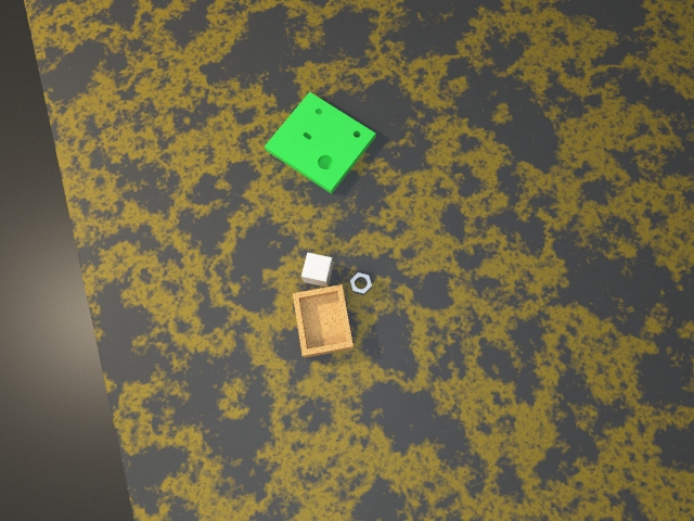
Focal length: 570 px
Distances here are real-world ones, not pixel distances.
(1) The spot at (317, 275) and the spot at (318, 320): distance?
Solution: 6.1 cm
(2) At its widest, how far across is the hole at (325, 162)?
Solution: 2.3 cm
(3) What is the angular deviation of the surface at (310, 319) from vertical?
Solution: 90 deg
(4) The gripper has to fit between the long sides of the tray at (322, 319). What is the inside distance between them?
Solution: 5.1 cm
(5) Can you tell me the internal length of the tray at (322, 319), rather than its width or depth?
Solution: 6.7 cm
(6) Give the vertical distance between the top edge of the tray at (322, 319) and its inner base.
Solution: 1.5 cm
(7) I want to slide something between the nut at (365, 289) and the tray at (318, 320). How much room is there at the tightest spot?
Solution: 1.2 cm
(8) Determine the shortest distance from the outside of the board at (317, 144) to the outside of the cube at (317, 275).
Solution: 9.9 cm
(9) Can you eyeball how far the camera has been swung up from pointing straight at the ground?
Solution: 16 deg
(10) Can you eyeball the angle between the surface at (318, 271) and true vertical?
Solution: 90 deg
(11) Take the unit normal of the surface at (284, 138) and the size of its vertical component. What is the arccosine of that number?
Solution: 0 deg
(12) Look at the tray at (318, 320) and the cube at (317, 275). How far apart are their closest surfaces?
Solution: 0.5 cm
